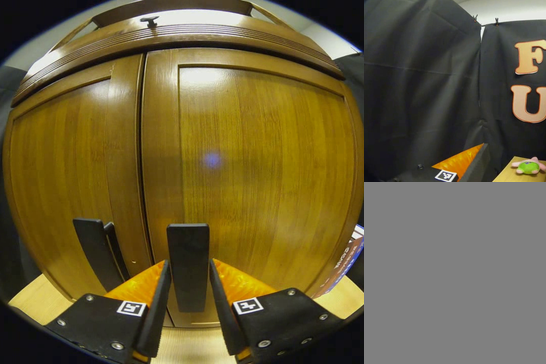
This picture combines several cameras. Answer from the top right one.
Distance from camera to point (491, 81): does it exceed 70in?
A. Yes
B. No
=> B
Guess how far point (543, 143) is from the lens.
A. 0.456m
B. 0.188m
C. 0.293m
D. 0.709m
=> D
